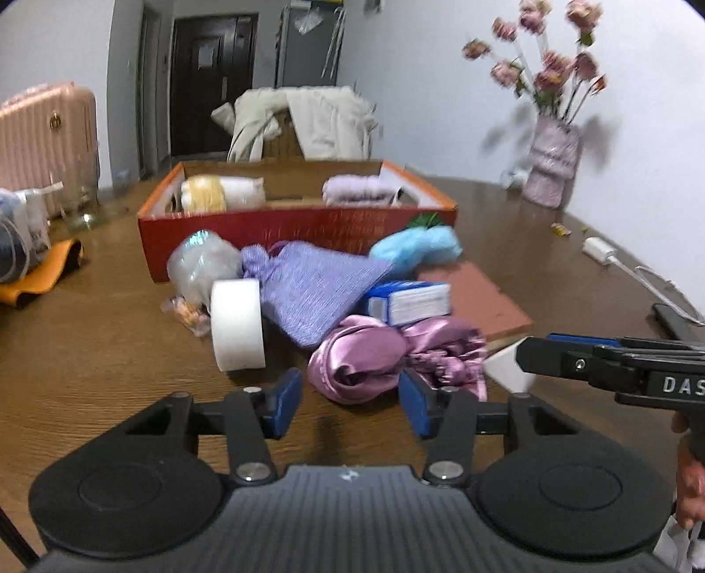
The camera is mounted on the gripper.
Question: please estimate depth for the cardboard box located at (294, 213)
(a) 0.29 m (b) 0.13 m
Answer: a

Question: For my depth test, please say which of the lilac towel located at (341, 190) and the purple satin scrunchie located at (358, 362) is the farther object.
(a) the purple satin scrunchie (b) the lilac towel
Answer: b

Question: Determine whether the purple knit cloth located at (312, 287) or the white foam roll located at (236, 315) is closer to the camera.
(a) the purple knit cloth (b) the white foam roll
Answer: b

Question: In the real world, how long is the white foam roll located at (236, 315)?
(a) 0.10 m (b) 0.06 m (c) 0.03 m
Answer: b

